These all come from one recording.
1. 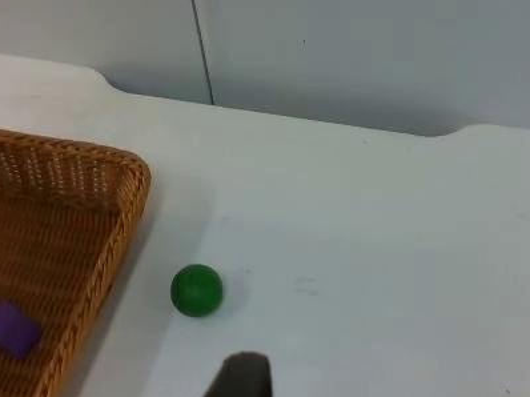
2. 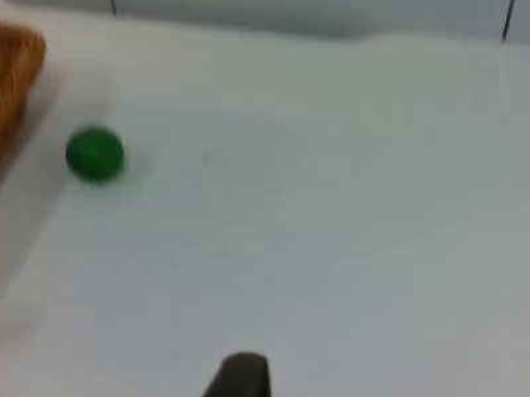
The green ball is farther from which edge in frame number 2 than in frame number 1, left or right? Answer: Right
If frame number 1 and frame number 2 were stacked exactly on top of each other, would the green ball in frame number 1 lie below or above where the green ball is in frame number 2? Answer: Below
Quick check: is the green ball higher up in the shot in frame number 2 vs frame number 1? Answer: Yes
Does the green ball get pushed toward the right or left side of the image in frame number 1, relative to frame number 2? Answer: Right
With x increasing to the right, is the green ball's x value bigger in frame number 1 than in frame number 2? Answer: Yes
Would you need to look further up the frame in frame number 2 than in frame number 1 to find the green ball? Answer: Yes
